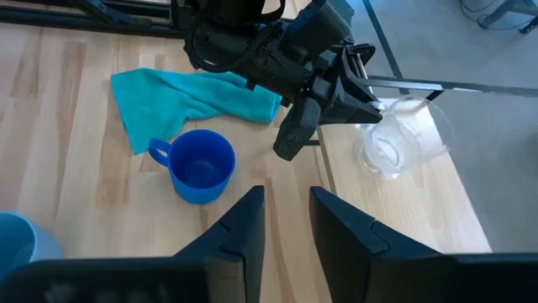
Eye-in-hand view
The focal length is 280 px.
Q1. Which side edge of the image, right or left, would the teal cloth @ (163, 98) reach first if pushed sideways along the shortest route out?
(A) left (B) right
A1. (A)

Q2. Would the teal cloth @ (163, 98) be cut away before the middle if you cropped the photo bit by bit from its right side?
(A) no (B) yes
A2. (A)

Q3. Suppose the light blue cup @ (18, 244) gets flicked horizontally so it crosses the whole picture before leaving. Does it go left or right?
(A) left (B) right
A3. (B)

